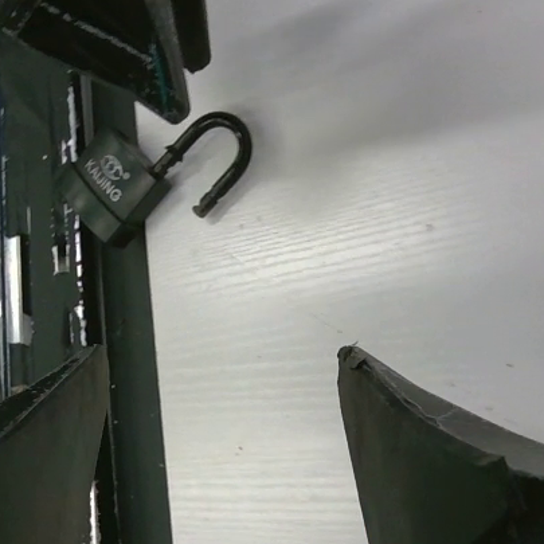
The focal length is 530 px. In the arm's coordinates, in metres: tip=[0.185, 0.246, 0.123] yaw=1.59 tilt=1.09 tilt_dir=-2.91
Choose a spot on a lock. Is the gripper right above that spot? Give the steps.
Lock: at (112, 187)
Going straight down, the gripper lands at: (312, 366)
Offset right in the image ≈ -0.105 m
Offset up in the image ≈ 0.099 m
Image right, in the arm's axes = (cos(yaw), sin(yaw)) = (cos(1.59), sin(1.59)) = (-0.019, 1.000)
Image up, in the arm's axes = (-sin(yaw), cos(yaw)) = (-1.000, -0.019)
Move = offset right × image right + offset up × image up = -0.105 × (-0.019, 1.000) + 0.099 × (-1.000, -0.019) = (-0.097, -0.107) m
Goal = tip + move = (0.185, 0.246) + (-0.097, -0.107) = (0.088, 0.139) m
Length of the move = √((-0.097)² + (-0.107)²) = 0.144 m
Lined up (within 0.02 m)? 0.144 ≥ 0.02, so no
